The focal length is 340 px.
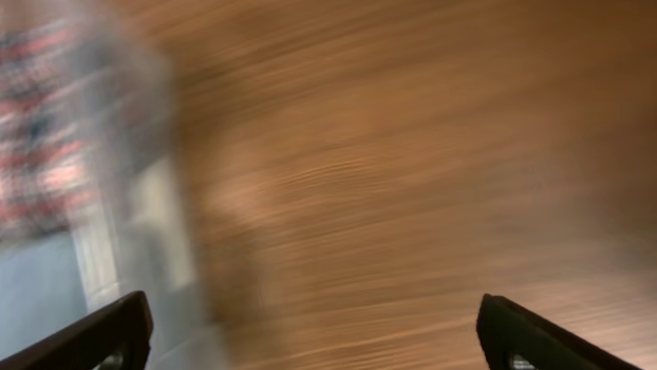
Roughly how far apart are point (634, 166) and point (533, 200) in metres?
0.080

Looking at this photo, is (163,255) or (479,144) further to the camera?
(163,255)

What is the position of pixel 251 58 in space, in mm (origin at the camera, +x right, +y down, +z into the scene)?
(-73, -121, 326)

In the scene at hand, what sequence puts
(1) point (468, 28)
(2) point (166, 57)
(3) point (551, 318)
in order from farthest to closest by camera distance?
(2) point (166, 57)
(1) point (468, 28)
(3) point (551, 318)

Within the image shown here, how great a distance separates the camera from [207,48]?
1.091ft

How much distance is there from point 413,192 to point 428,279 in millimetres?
74

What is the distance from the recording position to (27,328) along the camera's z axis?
1.096ft

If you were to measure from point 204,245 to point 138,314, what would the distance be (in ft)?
0.800

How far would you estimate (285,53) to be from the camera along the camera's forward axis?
32.1 centimetres

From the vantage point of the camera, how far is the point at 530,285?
0.918 feet

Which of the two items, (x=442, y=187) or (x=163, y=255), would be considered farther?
(x=163, y=255)

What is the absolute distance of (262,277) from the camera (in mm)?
311

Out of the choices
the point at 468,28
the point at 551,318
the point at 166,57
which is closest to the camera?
the point at 551,318

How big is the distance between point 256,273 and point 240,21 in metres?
0.241

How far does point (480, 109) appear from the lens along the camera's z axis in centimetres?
29.4

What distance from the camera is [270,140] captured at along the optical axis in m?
0.318

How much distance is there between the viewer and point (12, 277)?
0.341m

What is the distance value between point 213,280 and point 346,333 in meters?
0.130

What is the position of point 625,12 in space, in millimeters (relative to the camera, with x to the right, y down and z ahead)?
(244, -142, 283)

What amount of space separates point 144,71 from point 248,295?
0.239m

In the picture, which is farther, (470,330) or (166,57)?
(166,57)

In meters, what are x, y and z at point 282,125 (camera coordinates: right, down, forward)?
(-0.043, -0.055, 0.317)

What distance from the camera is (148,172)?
0.323 metres
